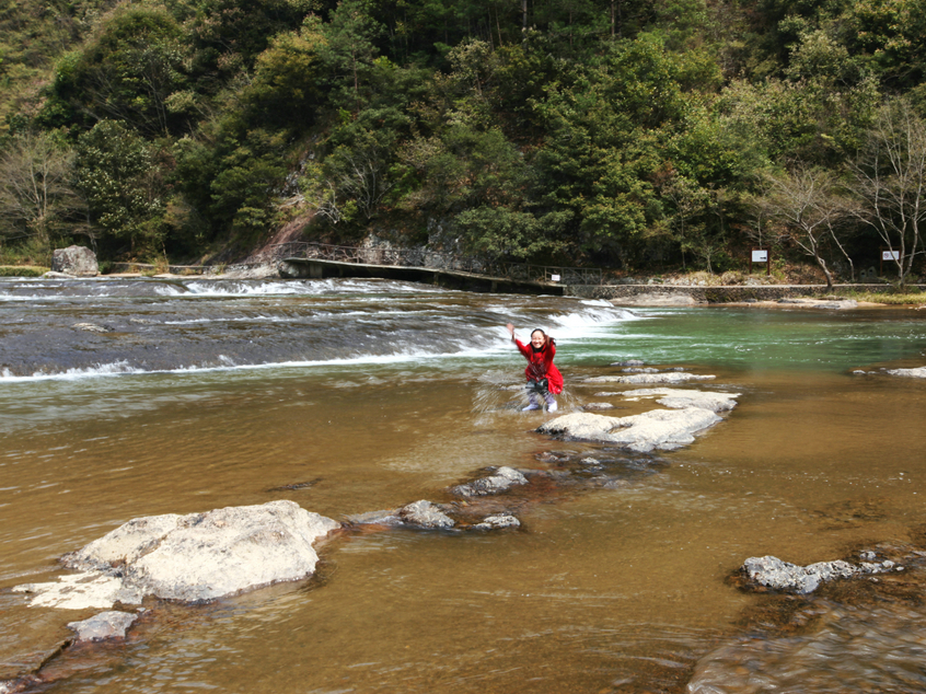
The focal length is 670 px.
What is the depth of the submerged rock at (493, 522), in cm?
451.2
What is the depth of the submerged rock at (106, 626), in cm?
310.2
